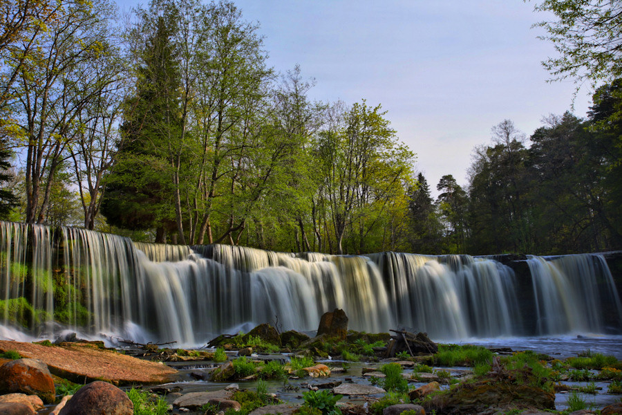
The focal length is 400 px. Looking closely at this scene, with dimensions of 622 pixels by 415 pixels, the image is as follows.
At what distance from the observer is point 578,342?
19.0 meters

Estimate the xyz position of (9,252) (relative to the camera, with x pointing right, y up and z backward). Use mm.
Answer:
(-8242, -1218, -11047)

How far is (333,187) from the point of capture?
32719mm

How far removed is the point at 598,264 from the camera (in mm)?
25062

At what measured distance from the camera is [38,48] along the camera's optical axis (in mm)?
13461

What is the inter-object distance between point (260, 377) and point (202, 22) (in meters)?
19.7

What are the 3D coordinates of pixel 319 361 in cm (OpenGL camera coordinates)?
(20, -347, -913)

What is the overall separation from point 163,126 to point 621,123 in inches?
1278

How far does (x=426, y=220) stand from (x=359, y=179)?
18632 millimetres

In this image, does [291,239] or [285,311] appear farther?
[291,239]

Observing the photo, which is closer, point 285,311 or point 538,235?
point 285,311

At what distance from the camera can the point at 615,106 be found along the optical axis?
14469 millimetres

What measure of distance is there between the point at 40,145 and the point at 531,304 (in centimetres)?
2673

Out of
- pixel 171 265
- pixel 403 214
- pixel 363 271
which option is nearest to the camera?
pixel 171 265

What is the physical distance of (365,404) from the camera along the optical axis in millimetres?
4637

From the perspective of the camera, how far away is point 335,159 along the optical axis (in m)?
33.3

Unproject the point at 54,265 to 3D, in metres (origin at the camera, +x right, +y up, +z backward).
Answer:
(-7.58, -1.70, -11.94)

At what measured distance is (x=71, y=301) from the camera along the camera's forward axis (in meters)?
12.1

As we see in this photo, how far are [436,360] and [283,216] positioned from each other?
1390 centimetres

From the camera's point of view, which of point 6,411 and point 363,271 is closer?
point 6,411

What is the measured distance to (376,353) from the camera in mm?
10648

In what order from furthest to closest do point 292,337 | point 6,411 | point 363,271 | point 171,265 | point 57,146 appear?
point 363,271, point 57,146, point 171,265, point 292,337, point 6,411

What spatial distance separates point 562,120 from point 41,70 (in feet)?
143
